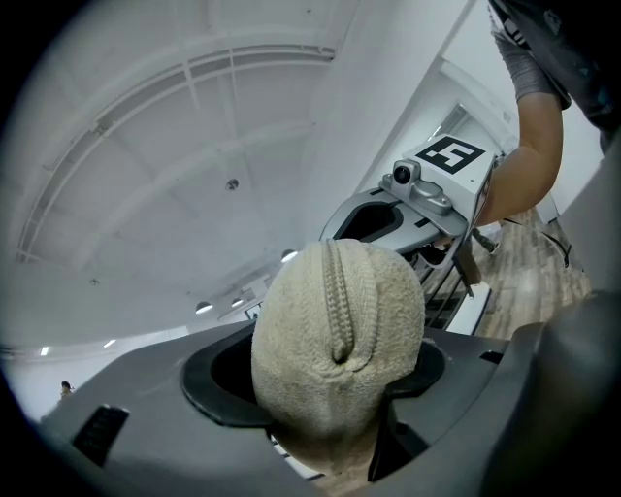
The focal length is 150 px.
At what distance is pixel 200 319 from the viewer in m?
5.263

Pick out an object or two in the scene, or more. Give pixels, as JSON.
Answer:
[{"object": "ball", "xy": [337, 358]}]

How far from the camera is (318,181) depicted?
10.258 feet

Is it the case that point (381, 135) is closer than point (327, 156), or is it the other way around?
point (381, 135)

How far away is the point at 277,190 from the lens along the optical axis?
3382 millimetres

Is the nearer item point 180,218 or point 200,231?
point 180,218

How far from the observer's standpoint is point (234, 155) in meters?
2.041

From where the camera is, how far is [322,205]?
3.537 metres

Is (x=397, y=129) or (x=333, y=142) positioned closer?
(x=397, y=129)

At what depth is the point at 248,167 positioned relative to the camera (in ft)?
7.948

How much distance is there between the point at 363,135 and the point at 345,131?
0.333 metres

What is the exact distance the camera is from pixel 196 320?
4.939 meters

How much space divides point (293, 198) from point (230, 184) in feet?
7.547

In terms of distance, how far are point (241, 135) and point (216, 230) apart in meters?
2.453

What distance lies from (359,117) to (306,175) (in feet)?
6.428

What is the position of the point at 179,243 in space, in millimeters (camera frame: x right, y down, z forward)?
(-3360, -94, 2833)

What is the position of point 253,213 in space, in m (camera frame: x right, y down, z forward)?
(-1.607, -0.879, 3.575)

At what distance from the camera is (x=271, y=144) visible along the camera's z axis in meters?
2.239
